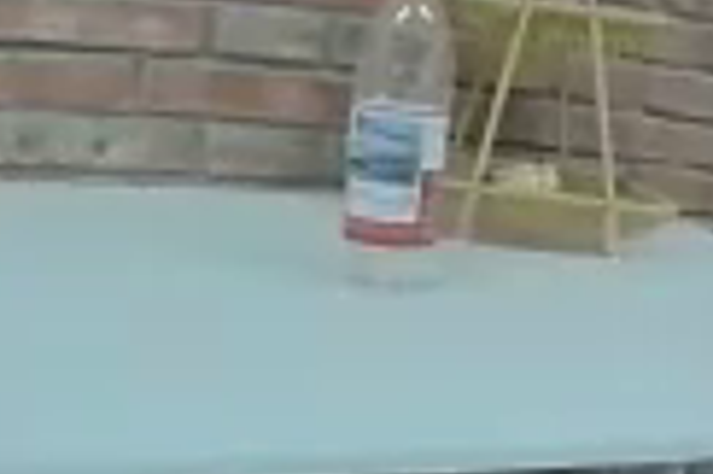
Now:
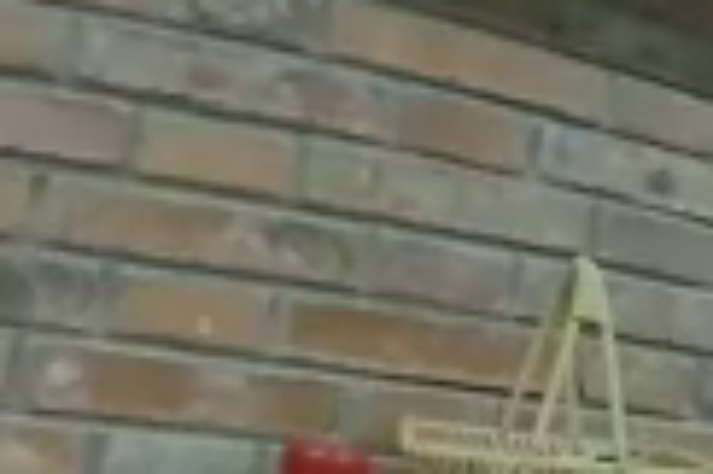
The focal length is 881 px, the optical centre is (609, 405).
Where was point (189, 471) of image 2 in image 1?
[279, 33]
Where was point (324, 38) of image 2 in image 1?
out of view
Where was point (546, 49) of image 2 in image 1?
out of view
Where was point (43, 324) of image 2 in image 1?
out of view
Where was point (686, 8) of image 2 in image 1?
out of view
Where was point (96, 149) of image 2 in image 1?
out of view
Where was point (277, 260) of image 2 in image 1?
out of view
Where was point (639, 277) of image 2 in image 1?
out of view
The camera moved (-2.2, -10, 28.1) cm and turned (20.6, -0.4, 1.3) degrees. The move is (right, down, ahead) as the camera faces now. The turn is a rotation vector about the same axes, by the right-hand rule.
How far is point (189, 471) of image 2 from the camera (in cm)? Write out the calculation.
Match in image 1: (279, 33)
Lens distortion: too large to triangulate
Depth: about 60.3 cm
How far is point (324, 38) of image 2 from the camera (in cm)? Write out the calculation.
Match in image 1: out of view, so can't triangulate
Depth: about 62.1 cm
